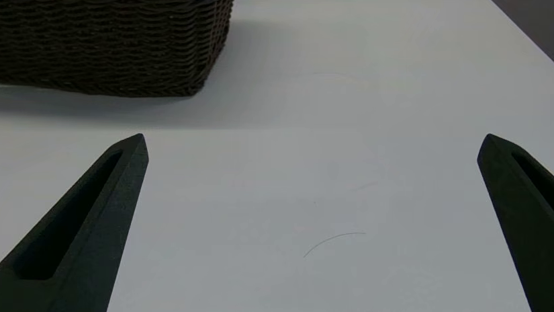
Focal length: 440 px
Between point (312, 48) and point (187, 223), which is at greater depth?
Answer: point (312, 48)
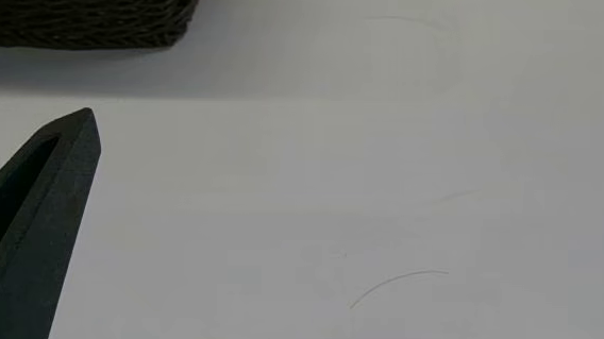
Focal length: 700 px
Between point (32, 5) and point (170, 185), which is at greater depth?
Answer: point (32, 5)
